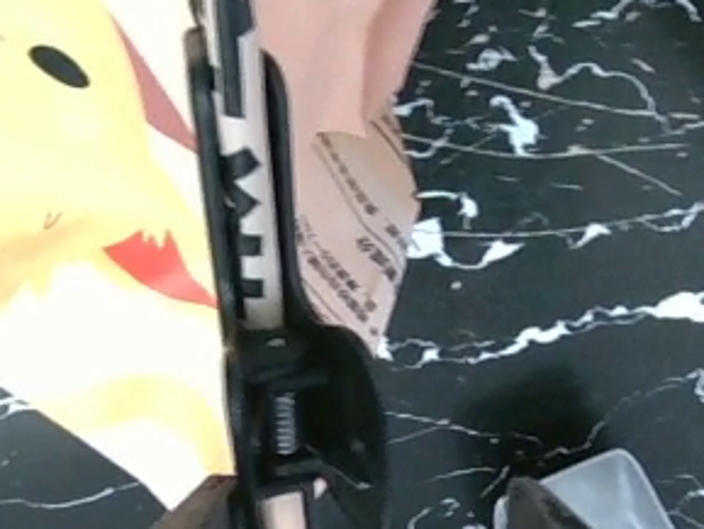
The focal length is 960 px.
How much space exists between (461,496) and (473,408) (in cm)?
4.2

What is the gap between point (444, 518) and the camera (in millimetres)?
378

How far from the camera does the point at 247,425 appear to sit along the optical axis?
0.139m

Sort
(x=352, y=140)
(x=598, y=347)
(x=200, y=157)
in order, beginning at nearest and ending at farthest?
1. (x=200, y=157)
2. (x=352, y=140)
3. (x=598, y=347)

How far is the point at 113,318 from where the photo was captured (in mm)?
192

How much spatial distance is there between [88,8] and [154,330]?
61mm

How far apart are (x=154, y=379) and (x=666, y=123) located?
0.662 ft

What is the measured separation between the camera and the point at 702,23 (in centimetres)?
30.7

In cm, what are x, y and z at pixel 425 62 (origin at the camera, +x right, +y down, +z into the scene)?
(2.2, -6.1, 29.9)

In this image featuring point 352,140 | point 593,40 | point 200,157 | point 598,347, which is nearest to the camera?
point 200,157

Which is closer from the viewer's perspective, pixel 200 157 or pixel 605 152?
pixel 200 157

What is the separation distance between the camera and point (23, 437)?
332 mm

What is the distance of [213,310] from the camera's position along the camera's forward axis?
189 mm

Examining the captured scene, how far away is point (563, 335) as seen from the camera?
349 millimetres

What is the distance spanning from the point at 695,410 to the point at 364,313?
211 millimetres

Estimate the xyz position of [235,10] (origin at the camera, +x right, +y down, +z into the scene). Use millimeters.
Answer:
(-13, -29, 113)

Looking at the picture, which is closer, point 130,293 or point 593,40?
point 130,293

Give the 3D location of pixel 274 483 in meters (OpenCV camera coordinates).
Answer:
(-0.012, 0.033, 0.144)

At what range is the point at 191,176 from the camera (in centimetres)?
17.6

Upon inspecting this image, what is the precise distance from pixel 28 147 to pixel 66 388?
0.049 meters

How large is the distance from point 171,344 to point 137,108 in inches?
1.89

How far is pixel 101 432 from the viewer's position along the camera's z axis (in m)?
0.207
